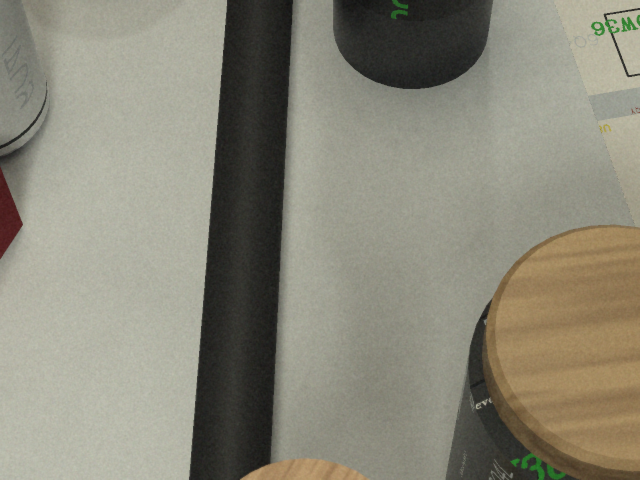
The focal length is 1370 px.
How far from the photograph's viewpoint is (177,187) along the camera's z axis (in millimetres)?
493

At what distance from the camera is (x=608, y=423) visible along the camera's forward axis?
12.45 inches

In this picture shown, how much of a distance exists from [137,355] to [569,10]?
0.216 meters

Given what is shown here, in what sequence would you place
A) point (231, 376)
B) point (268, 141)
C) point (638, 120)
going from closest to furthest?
point (231, 376), point (268, 141), point (638, 120)

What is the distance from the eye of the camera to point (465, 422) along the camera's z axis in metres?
0.358

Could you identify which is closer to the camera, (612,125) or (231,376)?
(231,376)

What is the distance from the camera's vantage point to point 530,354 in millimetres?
325

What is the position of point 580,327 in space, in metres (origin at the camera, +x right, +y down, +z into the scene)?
(0.063, 0.021, 0.329)

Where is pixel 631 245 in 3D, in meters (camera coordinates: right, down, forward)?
(0.077, 0.001, 0.340)

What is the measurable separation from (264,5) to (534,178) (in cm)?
11.7

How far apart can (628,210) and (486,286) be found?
60 mm

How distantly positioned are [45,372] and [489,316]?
184 mm

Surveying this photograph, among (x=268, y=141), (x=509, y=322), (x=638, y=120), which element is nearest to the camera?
(x=509, y=322)

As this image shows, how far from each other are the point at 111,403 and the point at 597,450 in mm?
191

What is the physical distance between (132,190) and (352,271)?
0.086 m

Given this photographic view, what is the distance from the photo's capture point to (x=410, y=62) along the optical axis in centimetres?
50.0

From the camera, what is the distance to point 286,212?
0.487 metres

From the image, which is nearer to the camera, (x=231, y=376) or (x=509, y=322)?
(x=509, y=322)

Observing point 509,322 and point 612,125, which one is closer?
point 509,322

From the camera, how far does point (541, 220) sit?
19.06 inches

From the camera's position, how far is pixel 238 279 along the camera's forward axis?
445 mm

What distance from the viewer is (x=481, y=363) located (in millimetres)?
343

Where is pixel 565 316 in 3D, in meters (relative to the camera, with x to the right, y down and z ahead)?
(0.059, 0.018, 0.330)
